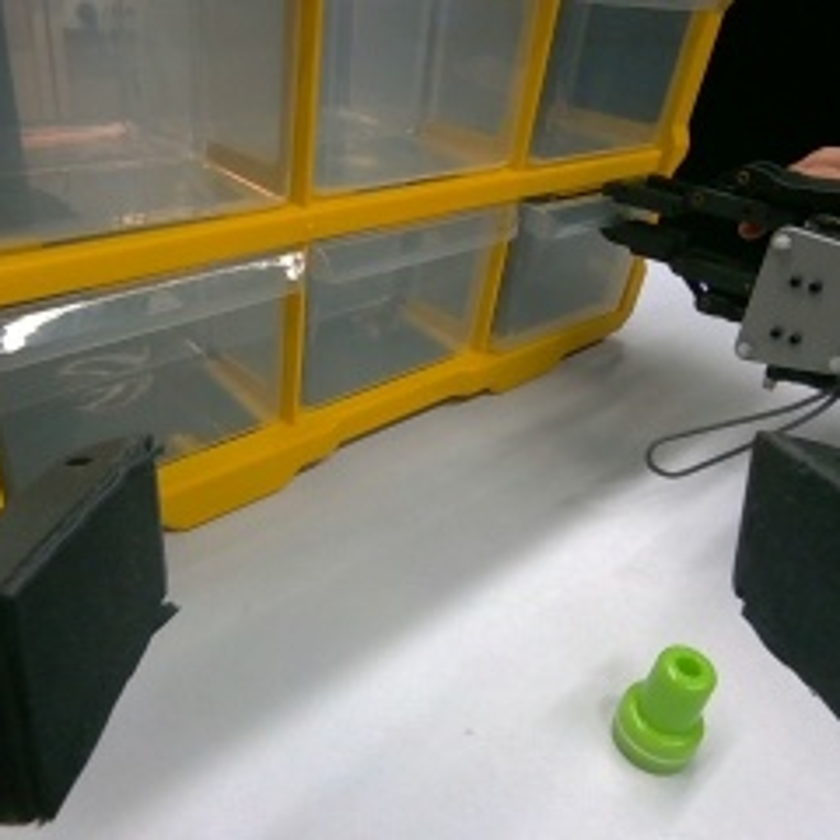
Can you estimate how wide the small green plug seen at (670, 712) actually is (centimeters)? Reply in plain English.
roughly 2.4 cm
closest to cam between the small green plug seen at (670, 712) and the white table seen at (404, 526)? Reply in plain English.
The small green plug is the nearer one.
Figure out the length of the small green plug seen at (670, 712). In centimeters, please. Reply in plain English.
I'd put the small green plug seen at (670, 712) at 4.1 cm.
